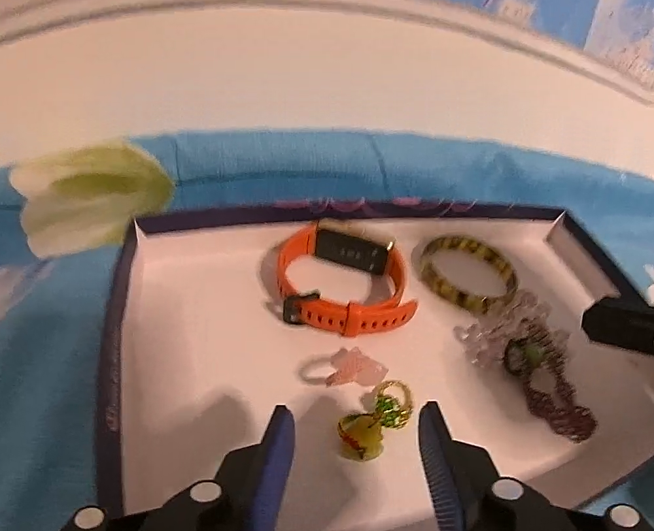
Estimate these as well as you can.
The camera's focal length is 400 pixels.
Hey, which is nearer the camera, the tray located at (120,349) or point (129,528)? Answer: Point (129,528)
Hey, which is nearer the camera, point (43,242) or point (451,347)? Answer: Point (451,347)
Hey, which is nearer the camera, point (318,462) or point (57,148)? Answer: Point (318,462)
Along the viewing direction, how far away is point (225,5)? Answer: 21.2 cm
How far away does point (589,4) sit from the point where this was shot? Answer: 24.3 cm
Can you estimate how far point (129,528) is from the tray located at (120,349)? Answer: 9.2 cm
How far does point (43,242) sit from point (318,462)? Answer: 24.5 cm
